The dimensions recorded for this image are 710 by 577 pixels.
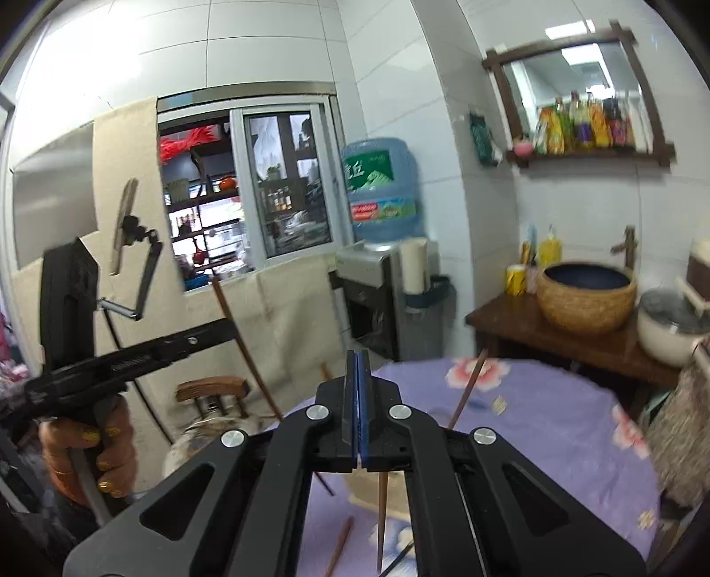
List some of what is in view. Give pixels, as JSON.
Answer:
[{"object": "thin chopstick", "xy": [382, 515]}]

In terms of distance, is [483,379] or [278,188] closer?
[483,379]

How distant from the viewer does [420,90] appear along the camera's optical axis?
31.69 inches

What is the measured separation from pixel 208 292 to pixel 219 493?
1.030 metres

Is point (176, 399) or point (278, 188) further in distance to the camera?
point (278, 188)

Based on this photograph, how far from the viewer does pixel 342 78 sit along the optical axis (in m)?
1.046

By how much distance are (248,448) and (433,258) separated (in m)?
1.029

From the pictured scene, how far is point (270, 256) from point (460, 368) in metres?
0.829

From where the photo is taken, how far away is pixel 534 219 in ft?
3.184

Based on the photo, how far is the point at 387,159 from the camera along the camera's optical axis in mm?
870

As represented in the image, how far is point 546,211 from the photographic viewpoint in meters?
0.909

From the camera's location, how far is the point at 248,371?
1046 mm

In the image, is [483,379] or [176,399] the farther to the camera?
[176,399]

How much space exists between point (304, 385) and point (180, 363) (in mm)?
568

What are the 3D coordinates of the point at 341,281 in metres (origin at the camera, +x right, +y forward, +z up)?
(-0.058, 1.168, 0.021)

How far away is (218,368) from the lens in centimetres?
97.7

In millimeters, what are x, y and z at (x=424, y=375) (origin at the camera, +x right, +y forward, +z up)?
(169, 618, -213)

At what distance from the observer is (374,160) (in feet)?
2.849
